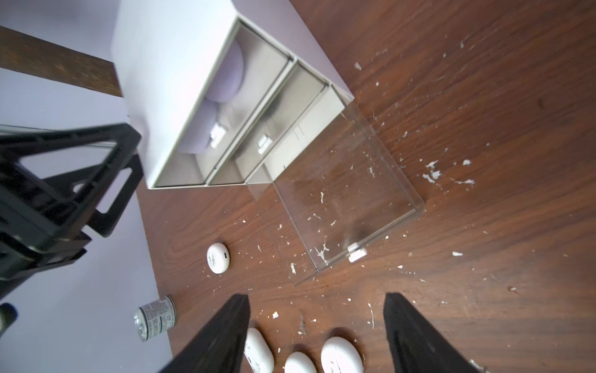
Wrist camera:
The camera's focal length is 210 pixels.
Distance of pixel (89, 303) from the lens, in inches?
Approximately 20.4 in.

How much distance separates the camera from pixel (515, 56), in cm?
Looks like 15.4 cm.

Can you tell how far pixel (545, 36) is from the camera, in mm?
I'd say 145 mm.

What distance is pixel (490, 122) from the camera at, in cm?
Maybe 16.4 cm.

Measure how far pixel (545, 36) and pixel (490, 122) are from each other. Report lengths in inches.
Around 2.3 in, point to point.

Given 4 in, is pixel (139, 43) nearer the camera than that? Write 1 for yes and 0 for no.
0

